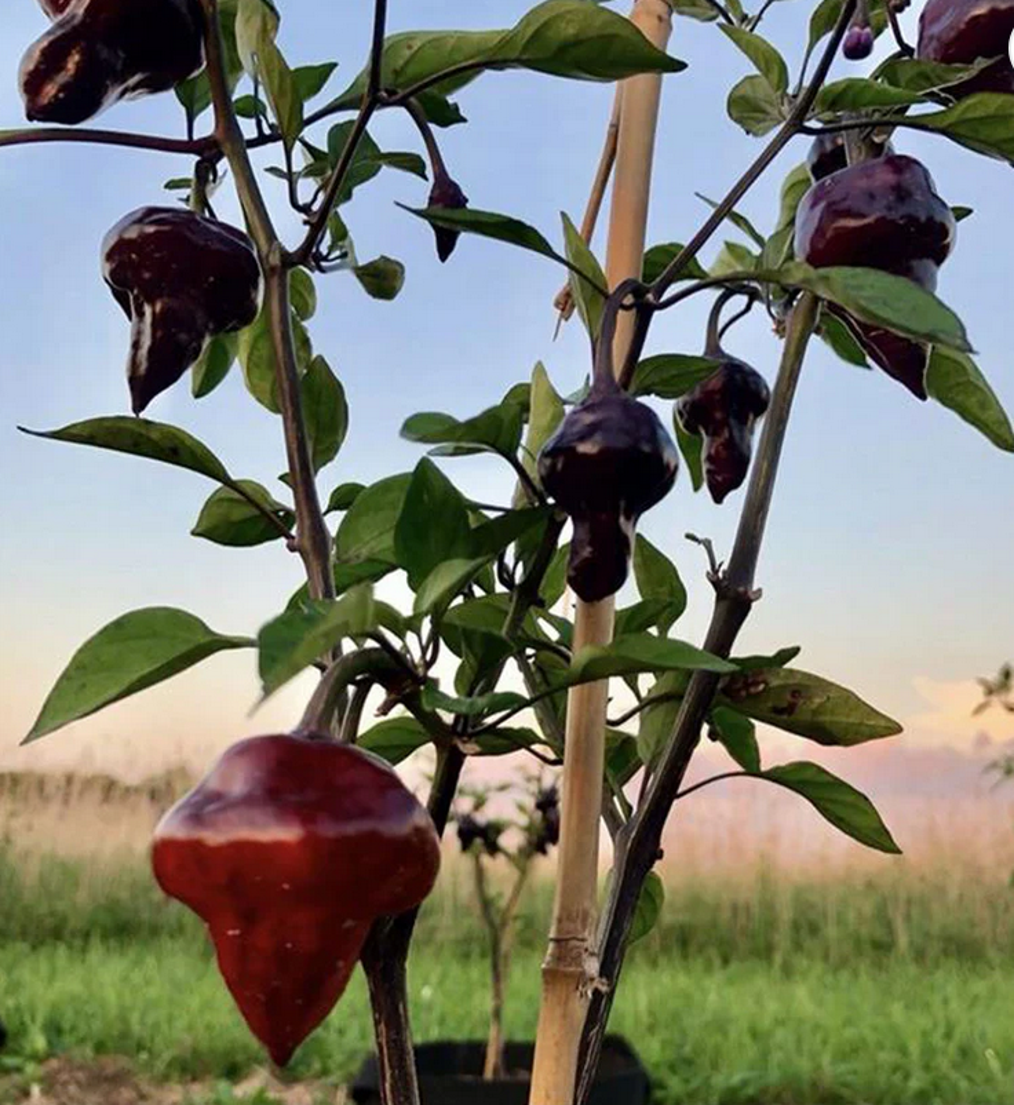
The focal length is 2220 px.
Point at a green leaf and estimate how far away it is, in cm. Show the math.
Pixel: (128, 662)
Endpoints: (24, 741), (244, 637)
Size in the image = √((244 - 24)² + (741 - 637)²) = 243 px
True size ≈ 4.1 cm
Depth = focal length · true size / size in the image = 2220 · 4.1 / 243 = 37.5 cm
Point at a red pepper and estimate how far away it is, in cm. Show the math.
Pixel: (295, 871)
Endpoints: (259, 1039), (323, 739)
Size in the image = √((323 - 259)² + (1039 - 739)²) = 307 px
True size ≈ 5.0 cm
Depth = focal length · true size / size in the image = 2220 · 5.0 / 307 = 36.2 cm
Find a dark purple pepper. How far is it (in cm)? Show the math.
Pixel: (881, 240)
Endpoints: (864, 163), (914, 394)
Size in the image = √((914 - 864)² + (394 - 163)²) = 236 px
True size ≈ 4.6 cm
Depth = focal length · true size / size in the image = 2220 · 4.6 / 236 = 43.3 cm
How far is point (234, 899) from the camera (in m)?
0.360
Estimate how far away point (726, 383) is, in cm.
49.7
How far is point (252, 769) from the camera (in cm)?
35.9
